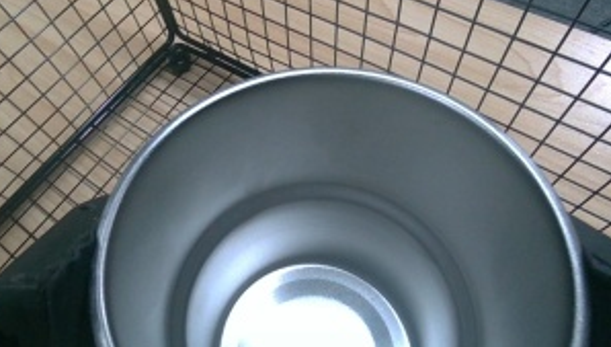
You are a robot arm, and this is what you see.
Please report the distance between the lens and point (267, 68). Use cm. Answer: Depth: 25.6 cm.
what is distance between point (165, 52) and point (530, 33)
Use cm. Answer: It's about 21.0 cm.
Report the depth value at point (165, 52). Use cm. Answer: Maybe 26.3 cm.
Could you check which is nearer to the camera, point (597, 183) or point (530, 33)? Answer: Point (597, 183) is closer.
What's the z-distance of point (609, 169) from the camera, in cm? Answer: 22.1 cm, roughly.
